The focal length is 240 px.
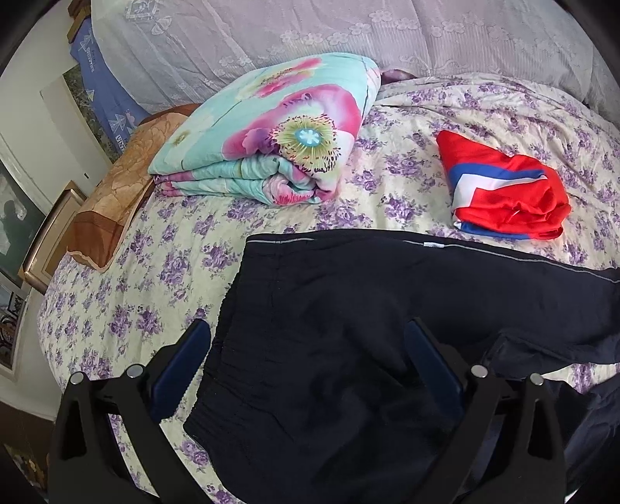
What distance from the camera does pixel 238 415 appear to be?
0.17m

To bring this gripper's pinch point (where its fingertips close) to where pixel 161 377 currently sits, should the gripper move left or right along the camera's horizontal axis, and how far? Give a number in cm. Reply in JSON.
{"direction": "left", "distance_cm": 5.2}

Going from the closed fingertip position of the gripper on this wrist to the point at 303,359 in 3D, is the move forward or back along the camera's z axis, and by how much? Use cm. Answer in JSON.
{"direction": "forward", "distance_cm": 7.6}

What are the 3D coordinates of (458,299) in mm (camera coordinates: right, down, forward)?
(159, 47, 210)

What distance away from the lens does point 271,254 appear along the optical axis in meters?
0.28

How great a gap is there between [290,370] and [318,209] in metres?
0.21

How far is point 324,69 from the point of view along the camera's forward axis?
1.206 feet

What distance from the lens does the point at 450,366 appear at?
68 mm

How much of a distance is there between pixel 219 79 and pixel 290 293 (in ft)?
2.39

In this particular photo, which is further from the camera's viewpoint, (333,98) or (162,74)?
(162,74)

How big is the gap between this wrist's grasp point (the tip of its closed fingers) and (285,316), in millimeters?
109

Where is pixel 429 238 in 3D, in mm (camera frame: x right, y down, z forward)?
(150, -20, 263)

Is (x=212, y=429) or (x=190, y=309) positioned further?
(x=190, y=309)

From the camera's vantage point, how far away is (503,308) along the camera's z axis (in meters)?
0.18

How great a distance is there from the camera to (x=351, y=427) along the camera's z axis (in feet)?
0.58

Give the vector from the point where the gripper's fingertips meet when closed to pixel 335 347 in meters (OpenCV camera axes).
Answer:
(0.028, 0.053, 0.082)

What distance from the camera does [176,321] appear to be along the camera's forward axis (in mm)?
290

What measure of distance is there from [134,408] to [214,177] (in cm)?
39.5

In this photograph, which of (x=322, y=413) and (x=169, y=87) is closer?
(x=322, y=413)

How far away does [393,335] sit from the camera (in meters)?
0.21

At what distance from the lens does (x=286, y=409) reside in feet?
0.62

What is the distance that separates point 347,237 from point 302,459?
252 millimetres

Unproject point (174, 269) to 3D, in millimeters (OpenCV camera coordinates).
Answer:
(-212, 23, 339)

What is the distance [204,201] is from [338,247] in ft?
0.95

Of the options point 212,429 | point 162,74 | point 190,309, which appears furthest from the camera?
point 162,74

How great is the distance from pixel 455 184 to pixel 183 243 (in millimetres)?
423

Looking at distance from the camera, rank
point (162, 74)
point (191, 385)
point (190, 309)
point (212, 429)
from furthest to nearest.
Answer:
point (162, 74) → point (190, 309) → point (191, 385) → point (212, 429)
